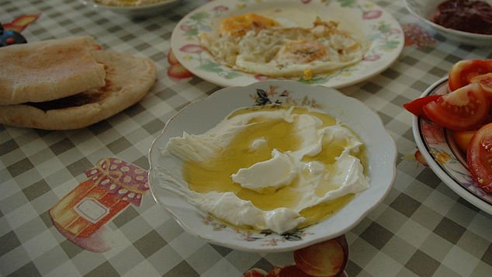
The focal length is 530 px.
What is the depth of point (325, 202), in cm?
39.5
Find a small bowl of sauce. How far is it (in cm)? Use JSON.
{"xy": [476, 11], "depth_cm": 62.9}
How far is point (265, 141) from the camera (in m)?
0.444
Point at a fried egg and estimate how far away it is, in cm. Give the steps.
Location: (280, 46)
Edge pixels: (201, 41), (362, 52)
Apparent span = √((362 − 201)² + (52 − 41)²) = 161 px
True span ≈ 17.9 cm
Distance from the camera = focal length × true span ÷ apparent span = 530 × 17.9 ÷ 161 = 58.9 cm
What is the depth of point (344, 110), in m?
0.464
